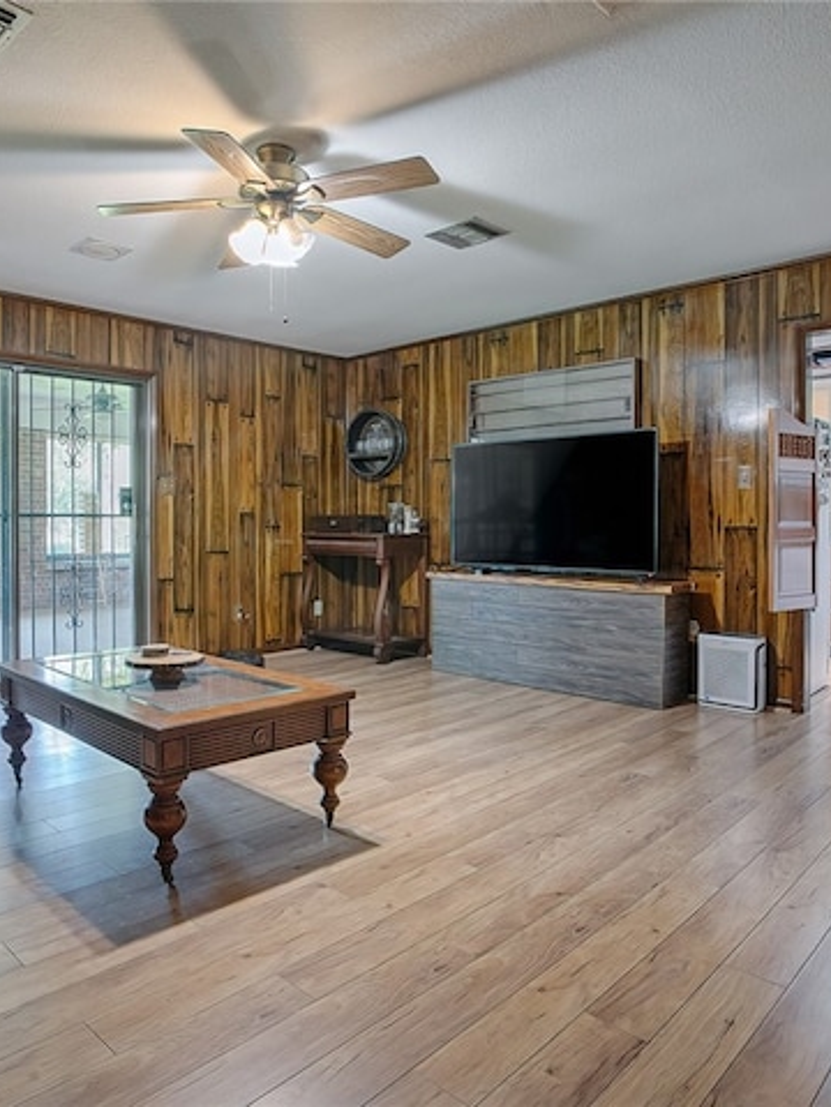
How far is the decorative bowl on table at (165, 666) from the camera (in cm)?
285.9
